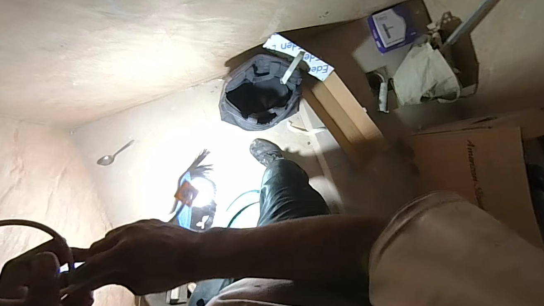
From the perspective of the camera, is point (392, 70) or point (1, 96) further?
point (392, 70)

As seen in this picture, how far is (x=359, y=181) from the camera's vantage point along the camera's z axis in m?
1.290

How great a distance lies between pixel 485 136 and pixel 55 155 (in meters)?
1.477

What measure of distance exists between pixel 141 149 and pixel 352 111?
0.963 metres

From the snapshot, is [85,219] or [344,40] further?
[344,40]

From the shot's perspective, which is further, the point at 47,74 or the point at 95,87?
the point at 95,87

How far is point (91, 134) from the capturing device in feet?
3.791

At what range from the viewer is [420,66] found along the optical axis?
1.184m

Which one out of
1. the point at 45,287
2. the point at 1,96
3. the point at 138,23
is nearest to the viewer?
the point at 45,287

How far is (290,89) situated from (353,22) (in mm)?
464

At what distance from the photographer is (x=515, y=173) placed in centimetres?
78.7

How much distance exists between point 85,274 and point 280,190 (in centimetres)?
44.8

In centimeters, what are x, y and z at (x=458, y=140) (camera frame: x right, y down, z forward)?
(65.5, -4.4, 95.9)

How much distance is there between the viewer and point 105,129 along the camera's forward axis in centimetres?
117.7

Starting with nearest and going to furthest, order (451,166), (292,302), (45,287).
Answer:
(45,287) → (292,302) → (451,166)

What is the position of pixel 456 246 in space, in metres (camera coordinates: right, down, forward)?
(0.140, 0.071, 0.207)

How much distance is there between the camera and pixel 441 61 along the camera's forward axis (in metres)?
1.133

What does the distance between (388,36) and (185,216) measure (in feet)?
3.977

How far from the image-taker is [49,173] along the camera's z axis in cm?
93.3

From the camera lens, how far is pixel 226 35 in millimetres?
921

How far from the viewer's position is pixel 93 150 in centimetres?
116.3

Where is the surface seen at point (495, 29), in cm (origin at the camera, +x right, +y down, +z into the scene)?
(89.6, -49.3, 109.5)

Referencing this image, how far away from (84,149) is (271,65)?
85.5 centimetres
